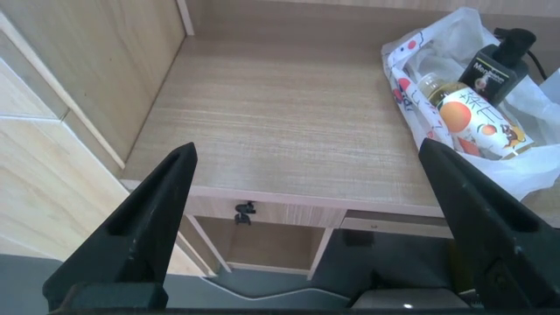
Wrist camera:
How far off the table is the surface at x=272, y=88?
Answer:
0.00 m
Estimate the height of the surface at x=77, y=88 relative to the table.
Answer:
0.12 m
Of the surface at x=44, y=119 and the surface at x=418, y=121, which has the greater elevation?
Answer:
the surface at x=44, y=119
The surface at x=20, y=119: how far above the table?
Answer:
0.10 m
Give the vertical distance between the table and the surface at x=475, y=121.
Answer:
0.06 m
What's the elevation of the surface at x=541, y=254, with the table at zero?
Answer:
0.26 m
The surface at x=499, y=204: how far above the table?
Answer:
0.25 m
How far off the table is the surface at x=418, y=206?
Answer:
0.00 m
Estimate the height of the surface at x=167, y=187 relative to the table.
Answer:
0.25 m
